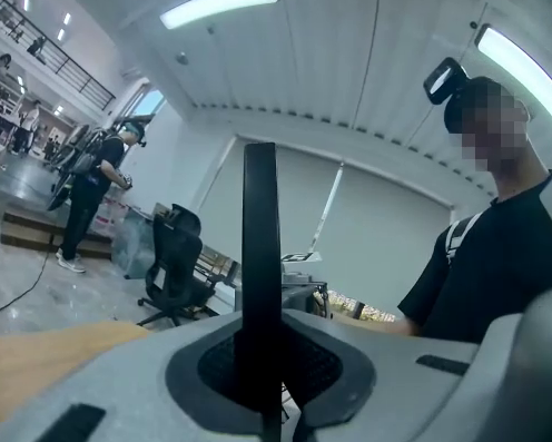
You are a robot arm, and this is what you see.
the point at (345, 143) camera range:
2.11 m
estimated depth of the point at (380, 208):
2.10 m
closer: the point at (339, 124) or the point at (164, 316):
the point at (164, 316)
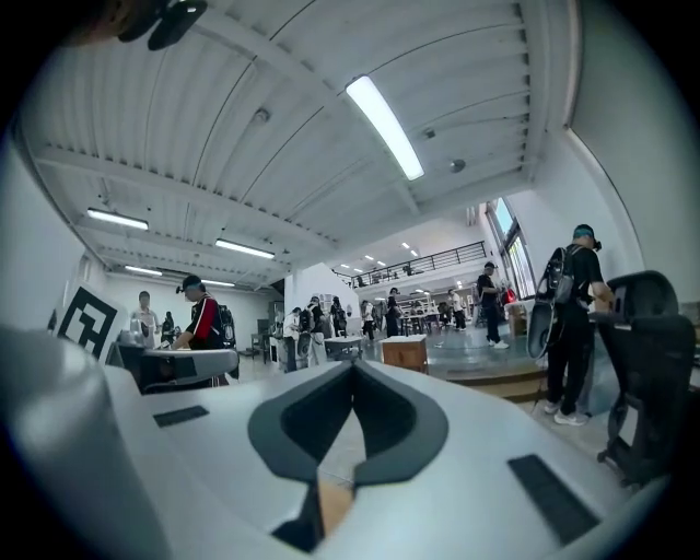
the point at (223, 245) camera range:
2.49 m
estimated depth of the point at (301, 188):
2.00 m
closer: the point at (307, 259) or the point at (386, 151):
the point at (386, 151)
